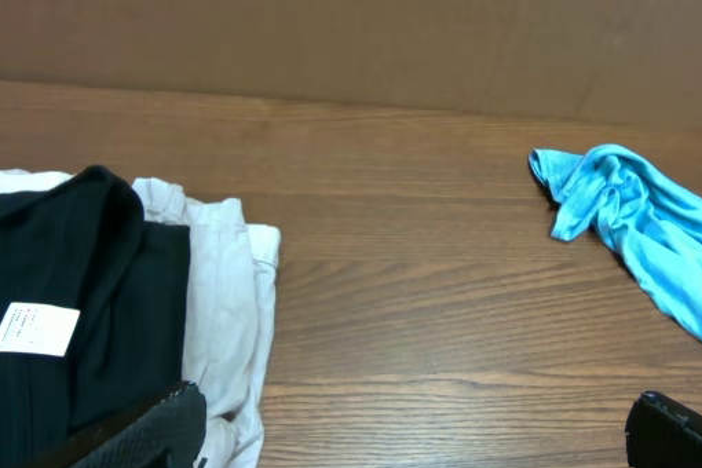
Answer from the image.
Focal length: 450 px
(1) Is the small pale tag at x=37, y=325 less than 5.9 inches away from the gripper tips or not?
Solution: No
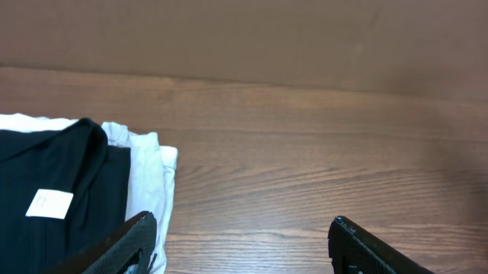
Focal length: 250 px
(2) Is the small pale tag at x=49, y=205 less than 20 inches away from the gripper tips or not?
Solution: Yes
